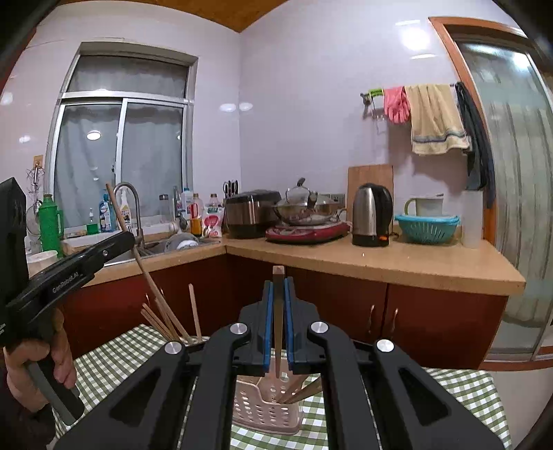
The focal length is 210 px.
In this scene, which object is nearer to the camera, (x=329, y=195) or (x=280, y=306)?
(x=280, y=306)

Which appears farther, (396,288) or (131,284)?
(131,284)

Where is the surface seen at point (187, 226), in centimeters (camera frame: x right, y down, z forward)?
(-56.6, -4.4, 124.8)

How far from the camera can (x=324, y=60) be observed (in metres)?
1.02

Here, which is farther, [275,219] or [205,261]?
[275,219]

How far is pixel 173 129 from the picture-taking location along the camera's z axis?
4.647ft

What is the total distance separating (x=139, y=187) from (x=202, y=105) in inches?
31.44

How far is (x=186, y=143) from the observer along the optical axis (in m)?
1.42

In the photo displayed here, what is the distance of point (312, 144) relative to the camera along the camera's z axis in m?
1.22

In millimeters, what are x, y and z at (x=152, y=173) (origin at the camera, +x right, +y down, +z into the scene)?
(-925, -447, 1326)

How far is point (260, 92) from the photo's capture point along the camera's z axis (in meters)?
1.43

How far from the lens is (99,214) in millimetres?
933

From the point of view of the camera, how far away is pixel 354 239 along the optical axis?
0.79m

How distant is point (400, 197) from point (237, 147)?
1.32m

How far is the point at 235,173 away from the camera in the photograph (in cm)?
167.0

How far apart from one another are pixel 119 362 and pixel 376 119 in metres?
1.45

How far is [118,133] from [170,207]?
688 mm

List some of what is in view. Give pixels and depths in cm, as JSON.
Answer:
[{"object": "basket", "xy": [266, 405], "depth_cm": 22.6}]
